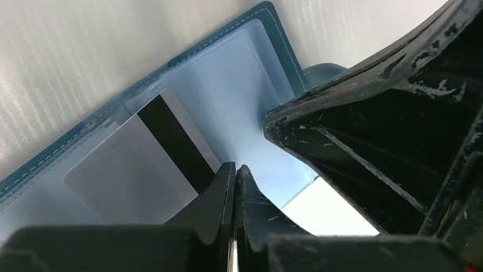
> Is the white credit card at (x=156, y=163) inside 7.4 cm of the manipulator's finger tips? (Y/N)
Y
